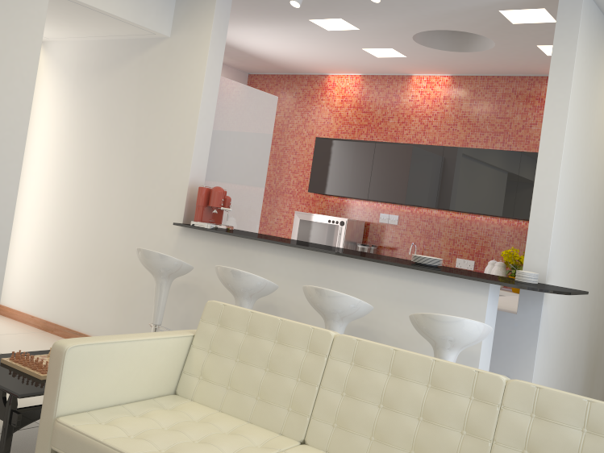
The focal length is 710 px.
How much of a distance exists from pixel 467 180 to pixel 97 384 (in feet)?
16.5

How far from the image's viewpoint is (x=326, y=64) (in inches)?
326

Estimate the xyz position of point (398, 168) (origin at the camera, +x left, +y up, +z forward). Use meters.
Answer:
(-1.05, 0.64, 7.78)

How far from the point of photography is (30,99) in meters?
5.07

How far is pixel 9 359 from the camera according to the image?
3.78 metres

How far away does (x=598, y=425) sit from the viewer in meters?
2.63

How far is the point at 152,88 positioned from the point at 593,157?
3600 millimetres

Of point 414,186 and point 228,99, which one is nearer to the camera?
point 228,99

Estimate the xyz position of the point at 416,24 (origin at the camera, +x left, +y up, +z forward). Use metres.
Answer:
(-0.99, 1.75, 6.13)

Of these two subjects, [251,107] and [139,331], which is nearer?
[139,331]

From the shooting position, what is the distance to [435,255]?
787cm

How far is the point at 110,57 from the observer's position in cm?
640

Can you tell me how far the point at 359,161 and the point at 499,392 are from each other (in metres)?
5.41

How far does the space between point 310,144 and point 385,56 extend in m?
1.78

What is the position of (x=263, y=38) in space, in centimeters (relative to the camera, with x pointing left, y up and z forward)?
(41, 198, 739)

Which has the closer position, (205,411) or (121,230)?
(205,411)

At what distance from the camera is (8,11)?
4.83 metres

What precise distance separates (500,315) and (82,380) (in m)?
2.92

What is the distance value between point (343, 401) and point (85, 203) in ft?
13.3

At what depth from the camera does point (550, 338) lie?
5015mm

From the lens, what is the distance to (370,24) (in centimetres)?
632

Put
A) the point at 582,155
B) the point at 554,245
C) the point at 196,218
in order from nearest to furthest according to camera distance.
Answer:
the point at 554,245
the point at 582,155
the point at 196,218

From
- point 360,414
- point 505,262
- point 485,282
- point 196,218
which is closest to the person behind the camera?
point 360,414
